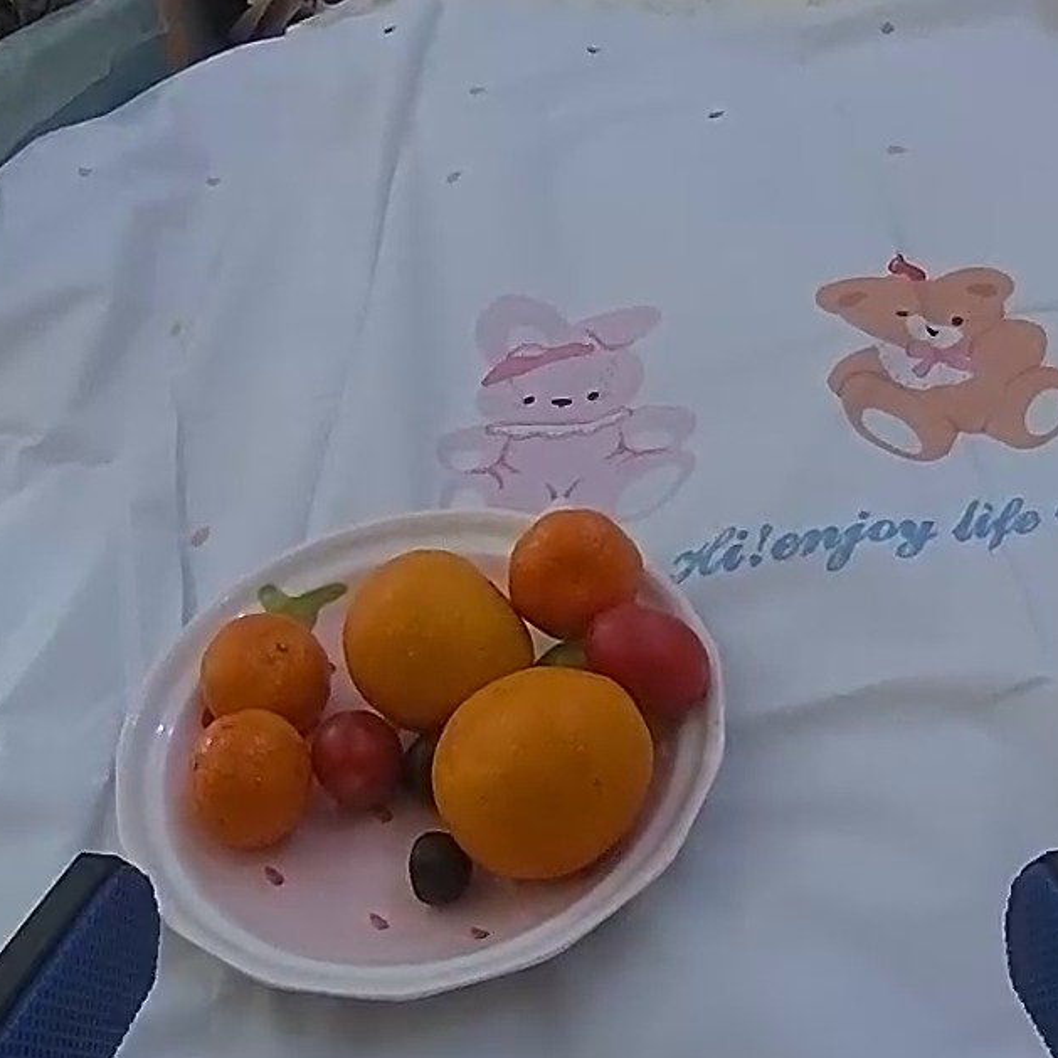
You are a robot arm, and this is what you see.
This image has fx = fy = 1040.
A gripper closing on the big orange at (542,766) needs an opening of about 61mm.
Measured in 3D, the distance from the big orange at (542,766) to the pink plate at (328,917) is 87mm.
